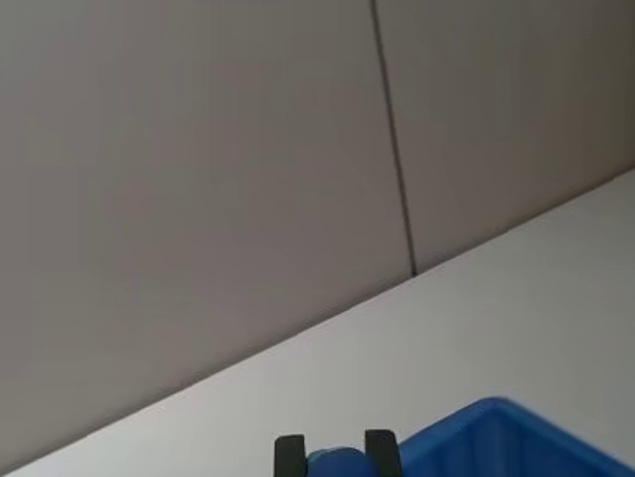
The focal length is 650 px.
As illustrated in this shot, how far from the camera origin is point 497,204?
730mm

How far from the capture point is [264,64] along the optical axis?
21.12 inches

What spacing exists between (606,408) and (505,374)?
77mm

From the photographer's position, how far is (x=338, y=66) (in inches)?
22.66

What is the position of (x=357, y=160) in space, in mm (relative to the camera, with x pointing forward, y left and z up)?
(609, -37, 73)

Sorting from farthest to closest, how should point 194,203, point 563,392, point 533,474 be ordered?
1. point 194,203
2. point 563,392
3. point 533,474

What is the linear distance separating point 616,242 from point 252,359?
0.390 m

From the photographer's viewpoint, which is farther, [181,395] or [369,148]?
[369,148]

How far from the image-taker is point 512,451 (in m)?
0.349

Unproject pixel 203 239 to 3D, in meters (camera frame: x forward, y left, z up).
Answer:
(0.542, 0.096, -0.001)

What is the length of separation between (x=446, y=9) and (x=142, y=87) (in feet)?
1.022

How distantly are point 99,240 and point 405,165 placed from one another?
0.993 ft

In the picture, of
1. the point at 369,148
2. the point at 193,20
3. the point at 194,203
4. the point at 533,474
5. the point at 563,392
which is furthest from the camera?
the point at 369,148

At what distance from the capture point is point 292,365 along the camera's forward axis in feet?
1.823

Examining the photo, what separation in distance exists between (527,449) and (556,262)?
0.347 metres

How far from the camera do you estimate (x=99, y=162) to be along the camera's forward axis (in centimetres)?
48.1

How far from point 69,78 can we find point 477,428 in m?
0.357

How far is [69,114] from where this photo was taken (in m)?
0.462

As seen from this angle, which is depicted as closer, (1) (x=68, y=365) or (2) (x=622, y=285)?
(1) (x=68, y=365)

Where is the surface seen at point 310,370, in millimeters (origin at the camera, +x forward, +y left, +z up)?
(546, 7, -111)

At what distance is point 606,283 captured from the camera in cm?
59.6

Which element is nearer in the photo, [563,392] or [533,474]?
[533,474]

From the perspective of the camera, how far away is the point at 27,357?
1.584ft
